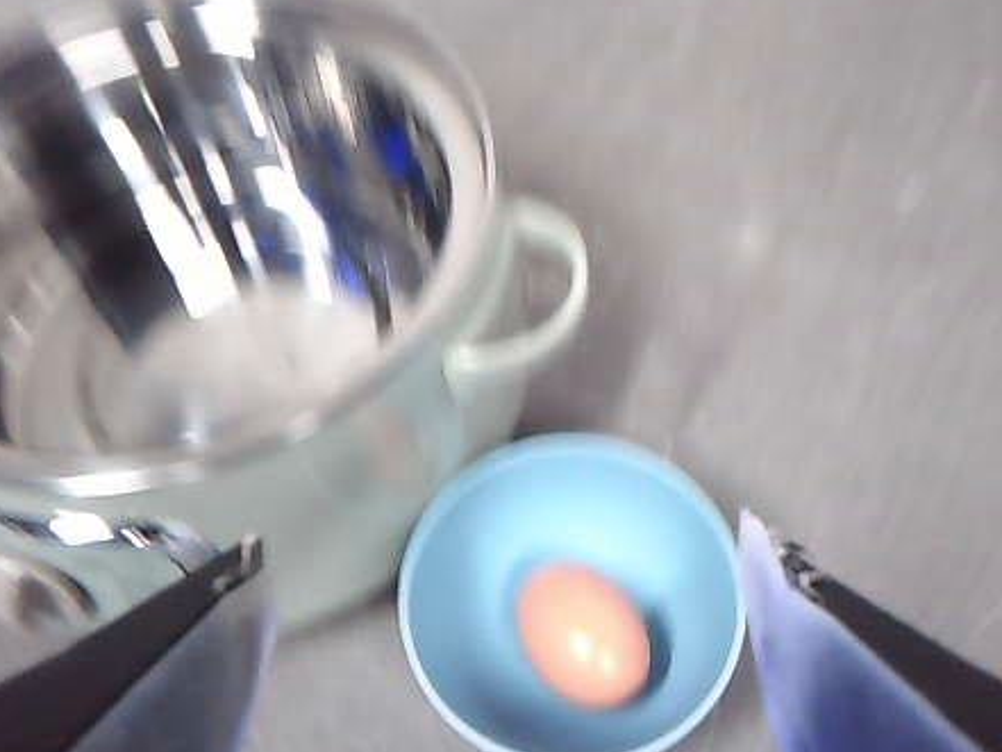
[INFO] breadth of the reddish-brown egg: 5.7 cm.
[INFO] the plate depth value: 37.9 cm.
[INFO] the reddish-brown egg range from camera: 36.3 cm.
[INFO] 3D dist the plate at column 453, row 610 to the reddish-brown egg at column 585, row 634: 5.1 cm.
